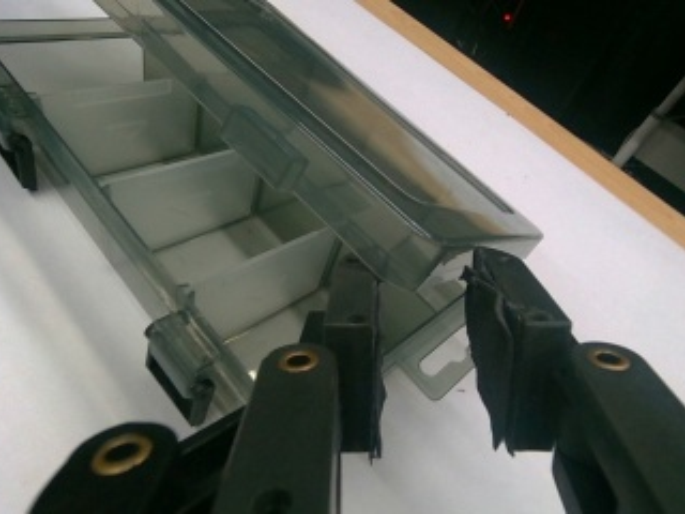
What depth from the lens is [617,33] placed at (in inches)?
52.13

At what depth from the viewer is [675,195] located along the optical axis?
1478 mm

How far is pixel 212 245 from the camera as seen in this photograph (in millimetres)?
202

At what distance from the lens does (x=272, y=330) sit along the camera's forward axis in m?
0.182

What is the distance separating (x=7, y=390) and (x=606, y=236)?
31.5cm

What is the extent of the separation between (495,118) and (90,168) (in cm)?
27.9

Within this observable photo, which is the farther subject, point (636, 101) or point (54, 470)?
point (636, 101)

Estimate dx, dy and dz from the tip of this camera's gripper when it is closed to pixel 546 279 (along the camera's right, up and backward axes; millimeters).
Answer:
(94, -6, -138)

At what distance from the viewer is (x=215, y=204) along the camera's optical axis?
19.6 cm

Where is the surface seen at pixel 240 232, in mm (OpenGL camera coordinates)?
(-44, 11, -211)

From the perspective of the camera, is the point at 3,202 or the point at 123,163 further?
the point at 123,163

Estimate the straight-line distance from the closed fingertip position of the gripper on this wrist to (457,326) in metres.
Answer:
0.056

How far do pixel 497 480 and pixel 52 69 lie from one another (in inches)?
9.79

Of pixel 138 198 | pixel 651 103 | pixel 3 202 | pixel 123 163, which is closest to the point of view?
pixel 138 198

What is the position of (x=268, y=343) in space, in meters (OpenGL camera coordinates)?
(-0.027, -0.033, -0.178)

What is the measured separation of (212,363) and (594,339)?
0.192 m

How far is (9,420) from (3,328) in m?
0.032

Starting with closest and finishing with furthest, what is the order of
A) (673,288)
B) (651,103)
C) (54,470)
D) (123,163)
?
(54,470), (123,163), (673,288), (651,103)

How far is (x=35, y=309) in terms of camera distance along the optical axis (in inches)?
6.53

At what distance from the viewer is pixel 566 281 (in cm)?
25.2

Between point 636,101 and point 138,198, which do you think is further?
point 636,101

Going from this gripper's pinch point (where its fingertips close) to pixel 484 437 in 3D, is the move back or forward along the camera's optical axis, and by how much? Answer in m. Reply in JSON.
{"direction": "forward", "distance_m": 0.065}

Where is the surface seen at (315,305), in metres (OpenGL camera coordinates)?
(-0.010, -0.020, -0.194)

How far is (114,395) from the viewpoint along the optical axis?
154 mm

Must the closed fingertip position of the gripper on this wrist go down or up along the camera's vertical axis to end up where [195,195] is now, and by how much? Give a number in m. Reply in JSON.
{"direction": "up", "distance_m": 0.030}

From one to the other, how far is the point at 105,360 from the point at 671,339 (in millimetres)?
276

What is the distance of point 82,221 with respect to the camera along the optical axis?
7.40 inches
